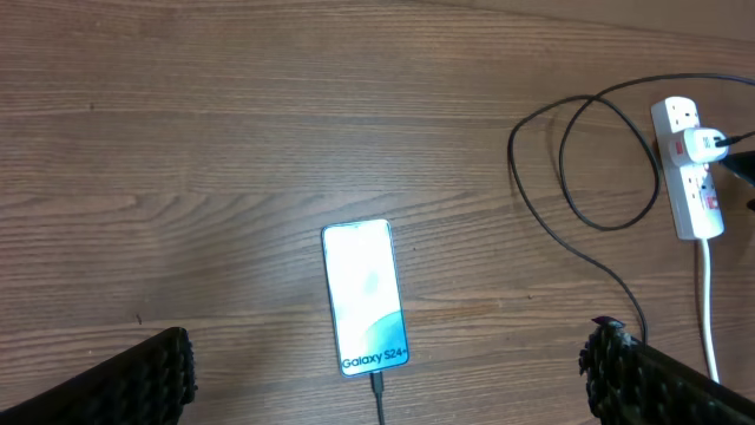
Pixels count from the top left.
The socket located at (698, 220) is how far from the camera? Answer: about 52.5 centimeters
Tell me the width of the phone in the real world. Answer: about 7.4 centimeters
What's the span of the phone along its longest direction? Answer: about 15.5 centimeters
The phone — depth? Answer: about 41.7 centimeters
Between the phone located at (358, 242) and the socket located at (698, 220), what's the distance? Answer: about 47.9 centimeters
